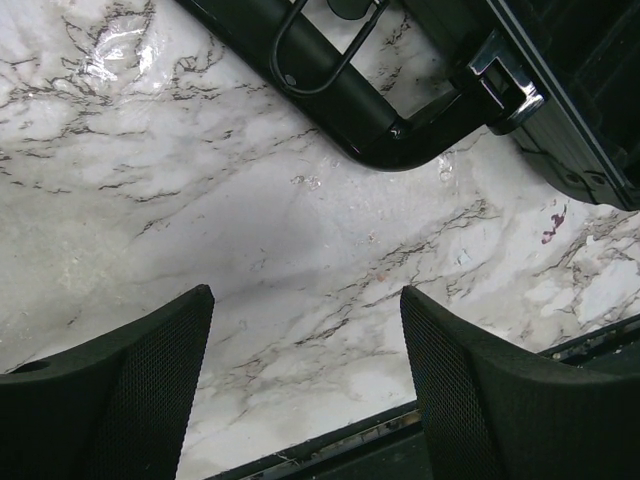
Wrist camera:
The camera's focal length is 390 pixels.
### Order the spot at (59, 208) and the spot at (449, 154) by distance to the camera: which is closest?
the spot at (59, 208)

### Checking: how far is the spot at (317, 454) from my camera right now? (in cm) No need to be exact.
24 cm

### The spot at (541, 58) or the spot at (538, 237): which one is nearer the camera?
the spot at (541, 58)

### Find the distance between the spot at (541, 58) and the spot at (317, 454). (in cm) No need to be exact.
23 cm

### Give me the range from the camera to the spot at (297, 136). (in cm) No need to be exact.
17 cm

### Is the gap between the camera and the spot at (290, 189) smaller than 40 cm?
yes

